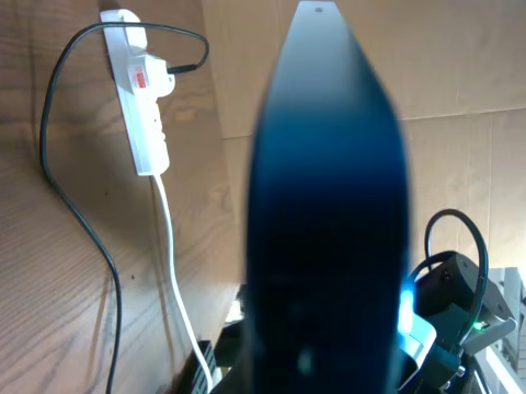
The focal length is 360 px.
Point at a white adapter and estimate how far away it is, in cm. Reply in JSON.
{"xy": [145, 82], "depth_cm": 42.7}
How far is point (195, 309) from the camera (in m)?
0.64
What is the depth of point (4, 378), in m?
0.27
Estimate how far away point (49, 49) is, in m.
0.34
